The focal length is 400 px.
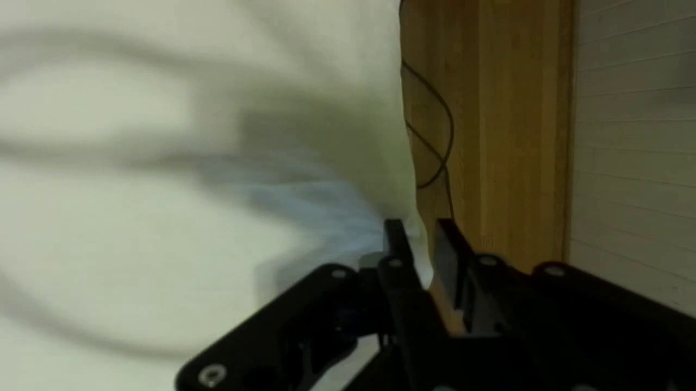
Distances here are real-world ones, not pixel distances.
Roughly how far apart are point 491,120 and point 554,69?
27.0cm

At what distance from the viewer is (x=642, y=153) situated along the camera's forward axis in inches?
45.49

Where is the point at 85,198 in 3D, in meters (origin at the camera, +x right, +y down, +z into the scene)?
(-0.121, 0.001, 0.183)

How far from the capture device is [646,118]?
1128 mm

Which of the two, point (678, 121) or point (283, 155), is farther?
point (678, 121)

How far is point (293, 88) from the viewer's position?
176 mm

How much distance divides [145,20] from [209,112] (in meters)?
0.042

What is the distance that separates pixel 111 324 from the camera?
0.675ft

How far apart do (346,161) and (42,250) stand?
0.148m

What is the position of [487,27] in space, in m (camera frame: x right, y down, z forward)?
(0.433, -0.532, 1.251)

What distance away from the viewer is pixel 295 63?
17.4 cm

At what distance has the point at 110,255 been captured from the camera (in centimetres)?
19.3

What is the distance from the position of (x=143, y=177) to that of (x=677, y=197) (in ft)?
4.404

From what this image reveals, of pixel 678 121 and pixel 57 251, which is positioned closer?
pixel 57 251

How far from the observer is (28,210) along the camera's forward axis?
0.591 ft

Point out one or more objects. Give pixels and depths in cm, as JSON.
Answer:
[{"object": "pillow", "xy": [136, 233], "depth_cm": 19.3}]

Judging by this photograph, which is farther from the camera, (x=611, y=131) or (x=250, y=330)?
(x=611, y=131)

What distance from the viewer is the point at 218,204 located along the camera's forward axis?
0.632 ft
